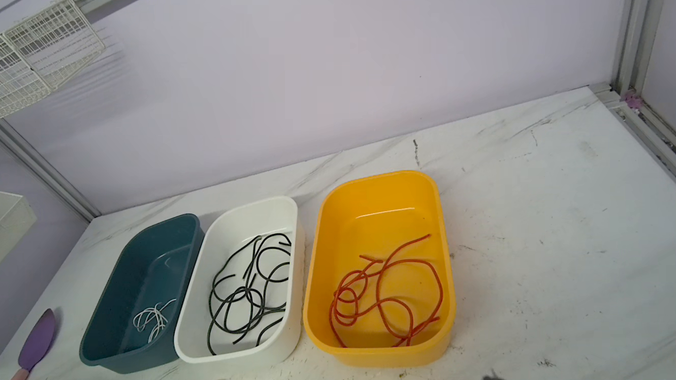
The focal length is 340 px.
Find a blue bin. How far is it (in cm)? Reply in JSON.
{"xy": [156, 261], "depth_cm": 65.8}
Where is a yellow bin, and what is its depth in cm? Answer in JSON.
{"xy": [380, 211], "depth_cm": 52.4}
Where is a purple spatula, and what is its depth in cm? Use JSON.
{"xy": [41, 336], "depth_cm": 63.8}
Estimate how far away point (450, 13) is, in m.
0.527
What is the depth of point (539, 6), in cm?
50.9
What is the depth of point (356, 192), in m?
0.512
